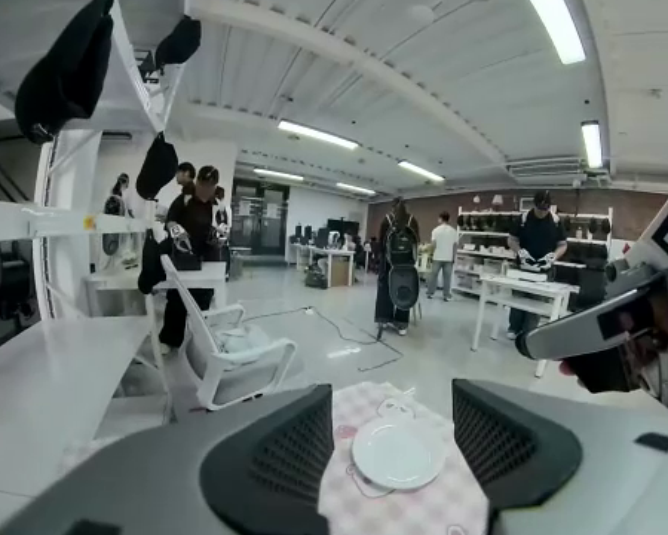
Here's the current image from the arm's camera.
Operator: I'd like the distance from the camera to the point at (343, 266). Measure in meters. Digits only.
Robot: 4.72
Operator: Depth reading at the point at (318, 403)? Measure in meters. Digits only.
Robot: 0.08
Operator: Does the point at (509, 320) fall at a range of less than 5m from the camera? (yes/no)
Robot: yes
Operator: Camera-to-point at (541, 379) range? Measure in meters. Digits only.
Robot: 1.24
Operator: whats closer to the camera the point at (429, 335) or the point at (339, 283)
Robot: point at (429, 335)
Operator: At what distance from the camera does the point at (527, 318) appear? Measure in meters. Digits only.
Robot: 1.80
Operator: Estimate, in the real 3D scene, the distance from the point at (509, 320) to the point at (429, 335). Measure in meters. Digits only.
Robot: 1.02
